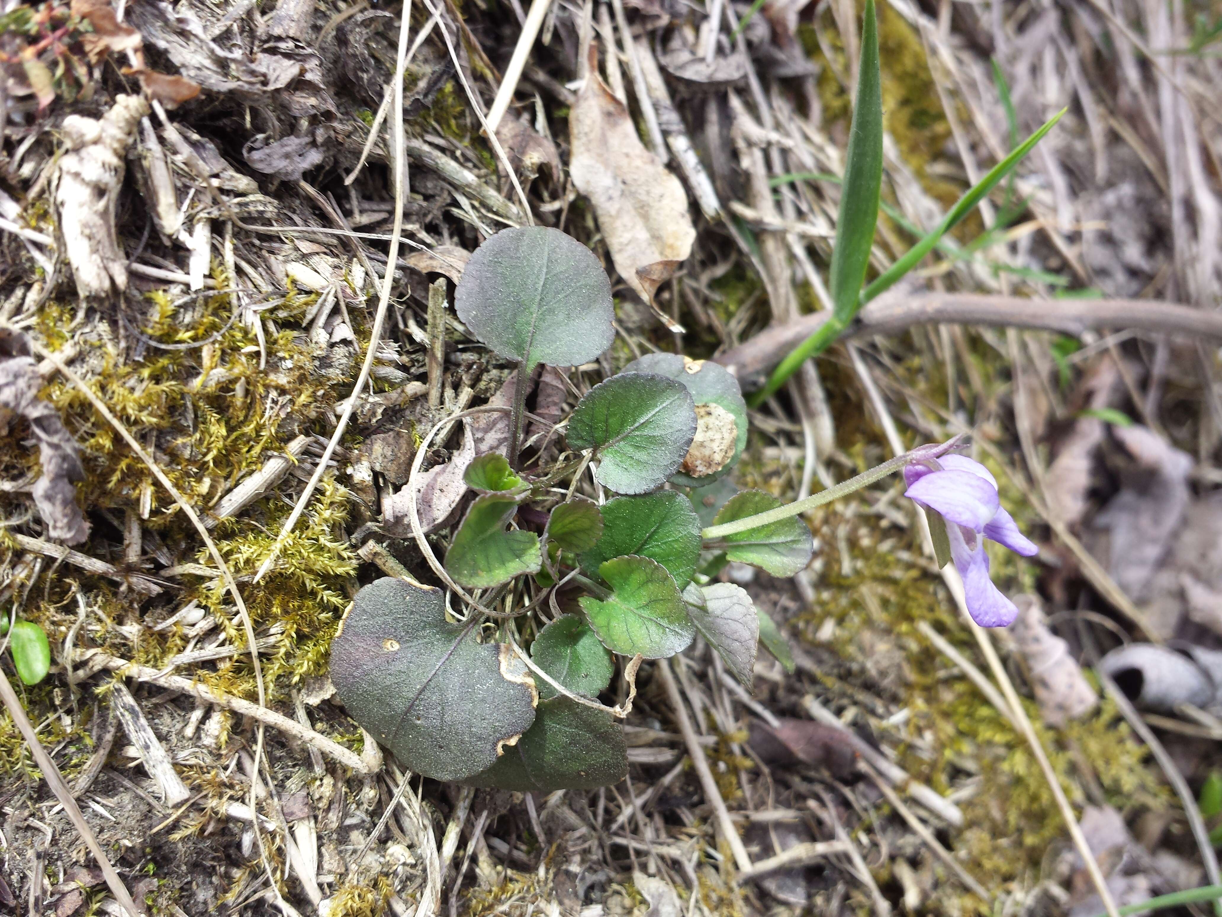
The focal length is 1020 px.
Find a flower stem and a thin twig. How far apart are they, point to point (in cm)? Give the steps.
Flower stem: at (830, 490), depth ~ 10.6 cm
Thin twig: at (704, 767), depth ~ 13.0 cm
Gap in the image plane ~ 3.7 cm
Depth gap = 13.0 - 10.6 = 2.4 cm
Total distance = sqrt(gap in the image plane**2 + depth gap**2) = sqrt(3.7**2 + 2.4**2) = 4.4 cm
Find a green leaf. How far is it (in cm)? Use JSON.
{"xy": [429, 682], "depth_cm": 10.5}
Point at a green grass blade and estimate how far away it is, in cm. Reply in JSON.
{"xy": [958, 212], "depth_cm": 12.9}
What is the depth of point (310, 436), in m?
0.112
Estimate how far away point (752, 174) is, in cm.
15.2
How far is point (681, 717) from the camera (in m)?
0.129
